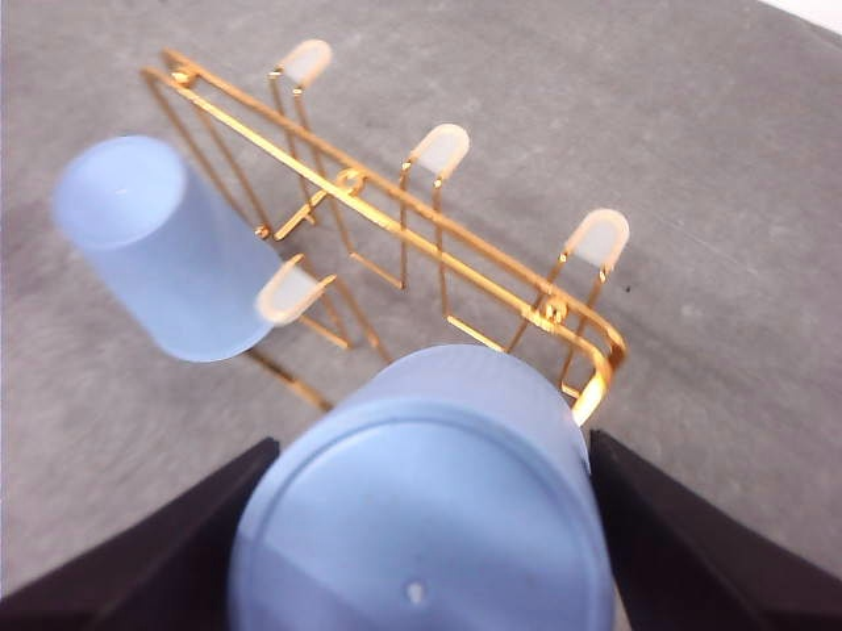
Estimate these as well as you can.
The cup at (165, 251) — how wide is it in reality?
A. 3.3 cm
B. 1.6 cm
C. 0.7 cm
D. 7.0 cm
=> D
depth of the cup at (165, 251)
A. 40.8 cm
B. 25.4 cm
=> B
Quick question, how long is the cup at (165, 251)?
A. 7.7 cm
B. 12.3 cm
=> B
